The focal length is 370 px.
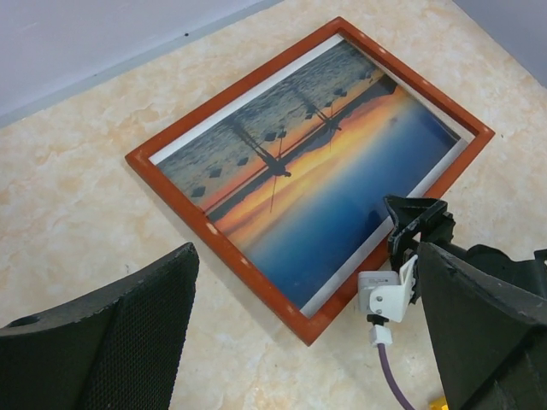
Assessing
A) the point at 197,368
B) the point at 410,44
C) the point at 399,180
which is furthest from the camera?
the point at 410,44

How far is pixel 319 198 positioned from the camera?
52.0 cm

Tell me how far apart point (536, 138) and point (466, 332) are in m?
0.68

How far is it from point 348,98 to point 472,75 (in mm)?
265

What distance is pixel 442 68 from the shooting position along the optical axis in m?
0.65

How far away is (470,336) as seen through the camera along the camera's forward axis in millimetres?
96

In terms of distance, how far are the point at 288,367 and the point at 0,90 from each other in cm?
50.1

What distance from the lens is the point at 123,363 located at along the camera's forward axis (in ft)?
0.30

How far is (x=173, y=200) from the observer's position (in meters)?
0.50

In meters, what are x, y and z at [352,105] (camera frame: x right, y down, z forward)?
(0.129, -0.161, 0.588)

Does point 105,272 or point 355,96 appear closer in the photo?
point 105,272

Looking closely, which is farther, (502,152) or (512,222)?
(502,152)

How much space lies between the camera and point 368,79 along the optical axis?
0.61 meters

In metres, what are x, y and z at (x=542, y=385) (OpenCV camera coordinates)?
(0.052, 0.035, 0.066)

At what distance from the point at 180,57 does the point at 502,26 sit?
638 millimetres

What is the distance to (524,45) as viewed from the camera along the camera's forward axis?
697 millimetres

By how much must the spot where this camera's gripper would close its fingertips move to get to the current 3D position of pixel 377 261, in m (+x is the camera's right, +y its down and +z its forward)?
(0.128, 0.058, 0.345)

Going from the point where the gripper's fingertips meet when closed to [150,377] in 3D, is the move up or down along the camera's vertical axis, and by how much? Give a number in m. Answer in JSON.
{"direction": "down", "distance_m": 0.029}

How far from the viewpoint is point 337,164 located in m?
0.54

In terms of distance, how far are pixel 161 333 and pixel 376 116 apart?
1.790 ft

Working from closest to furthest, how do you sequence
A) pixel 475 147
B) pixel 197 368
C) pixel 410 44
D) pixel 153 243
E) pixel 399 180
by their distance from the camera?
pixel 197 368 → pixel 153 243 → pixel 399 180 → pixel 475 147 → pixel 410 44

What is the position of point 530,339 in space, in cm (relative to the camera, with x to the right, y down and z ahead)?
(5.2, 2.7, 6.9)

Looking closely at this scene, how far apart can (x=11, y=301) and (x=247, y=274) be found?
10.36 inches

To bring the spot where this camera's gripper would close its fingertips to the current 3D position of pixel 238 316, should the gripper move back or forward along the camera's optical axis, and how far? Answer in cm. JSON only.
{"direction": "forward", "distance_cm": 30.9}

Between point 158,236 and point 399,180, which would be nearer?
point 158,236

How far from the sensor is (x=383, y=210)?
52.6cm

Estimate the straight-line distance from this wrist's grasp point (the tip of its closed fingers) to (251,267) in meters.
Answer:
0.33
